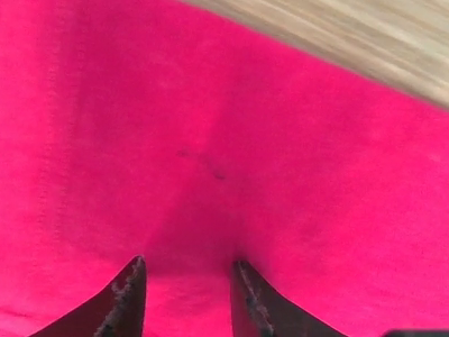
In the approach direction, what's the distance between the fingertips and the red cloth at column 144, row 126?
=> 2.7 centimeters.
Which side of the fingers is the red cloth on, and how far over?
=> Left by 1.4 centimeters.
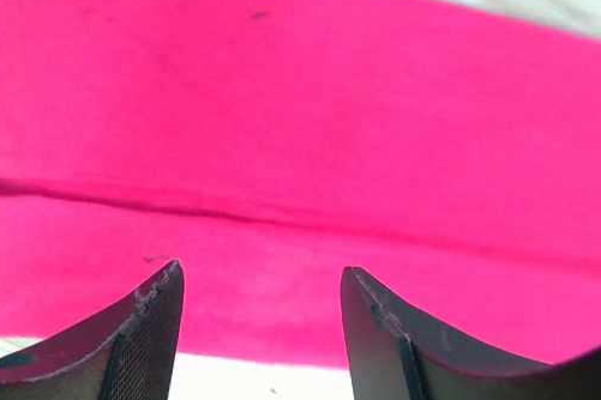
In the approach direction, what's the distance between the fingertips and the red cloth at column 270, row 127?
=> 12.7 centimeters.
